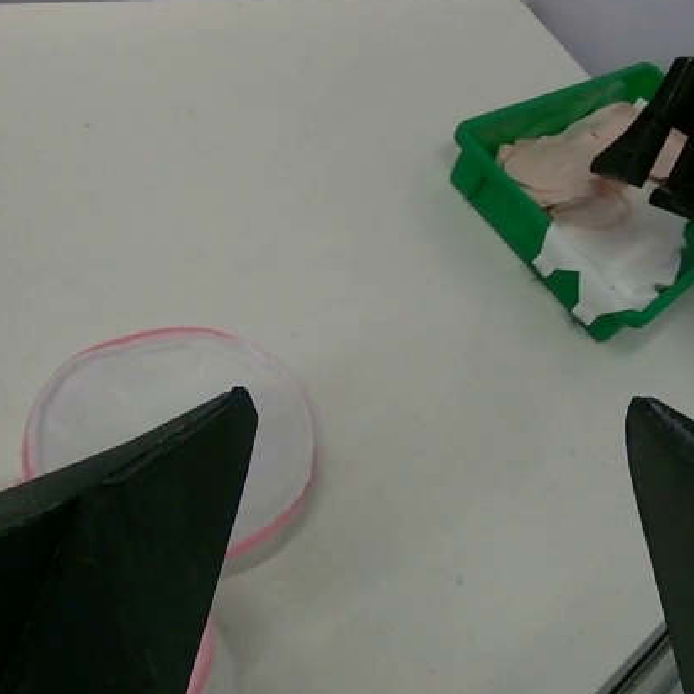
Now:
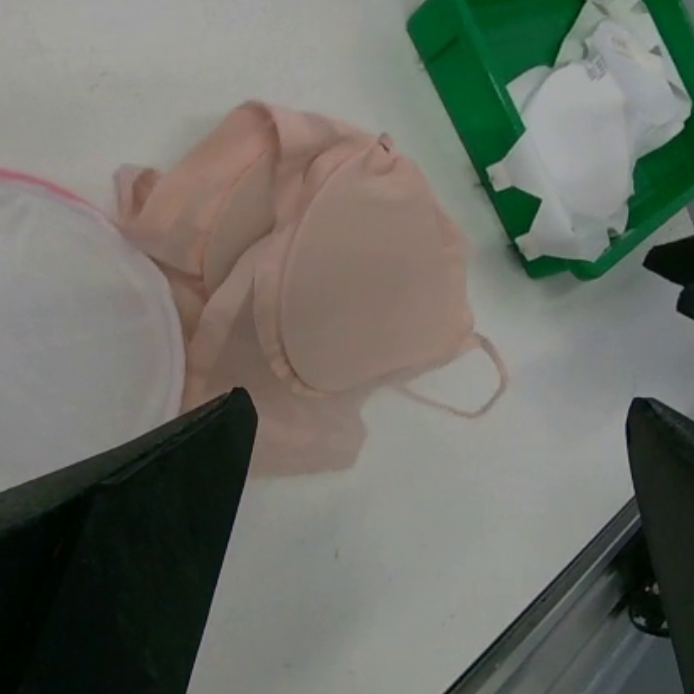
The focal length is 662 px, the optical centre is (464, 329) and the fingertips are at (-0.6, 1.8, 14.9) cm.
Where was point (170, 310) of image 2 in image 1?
[300, 400]
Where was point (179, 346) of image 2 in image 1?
[310, 424]
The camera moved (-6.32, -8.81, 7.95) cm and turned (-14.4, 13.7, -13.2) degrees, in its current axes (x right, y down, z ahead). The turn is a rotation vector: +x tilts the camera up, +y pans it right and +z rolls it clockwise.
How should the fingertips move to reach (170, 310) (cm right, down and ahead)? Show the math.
Same point in image 1: (300, 400)
Lens distortion: small
Without the rotation = (300, 400) rotated by (14.4, -13.7, 13.2) degrees = (122, 168)
Disparity in y = 168 - 310 = -142 px
Pixels from centre = 168 - 329 = -161 px
Depth = (focal length · move down - pixels from centre · move ahead) / disparity = (662 · (-8.81) - (-161) · 7.95) / (-142) = (-5832.22 - (-1279.95)) / (-142) = -4552.27 / (-142) = 32.1 cm
Right of the camera = (x - centre x) · depth / focal length = (170 - 464) · 32.1 / 662 = -14.3 cm
Down from the camera = (y - centre y) · depth / focal length = (310 - 329) · 32.1 / 662 = -0.9 cm
From the fingertips = (right, down, depth) - fingertips = (-14.3, -0.9, 32.1) - (-0.6, 1.8, 14.9) = (-13.7, -2.7, 17.2) cm
Would the fingertips close on that exact spot? no
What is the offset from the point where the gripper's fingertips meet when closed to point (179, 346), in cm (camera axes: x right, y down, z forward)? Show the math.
Same point in image 1: (310, 424)
Lens distortion: small
Without the rotation = (310, 424) rotated by (14.4, -13.7, 13.2) degrees = (130, 197)
Disparity in y = 197 - 346 = -149 px
Pixels from centre = 197 - 329 = -132 px
Depth = (focal length · move down - pixels from centre · move ahead) / disparity = (662 · (-8.81) - (-132) · 7.95) / (-149) = (-5832.22 - (-1049.4)) / (-149) = -4782.82 / (-149) = 32.1 cm
Right of the camera = (x - centre x) · depth / focal length = (179 - 464) · 32.1 / 662 = -13.8 cm
Down from the camera = (y - centre y) · depth / focal length = (346 - 329) · 32.1 / 662 = 0.8 cm
From the fingertips = (right, down, depth) - fingertips = (-13.8, 0.8, 32.1) - (-0.6, 1.8, 14.9) = (-13.2, -1.0, 17.2) cm
Would the fingertips close on that exact spot? no
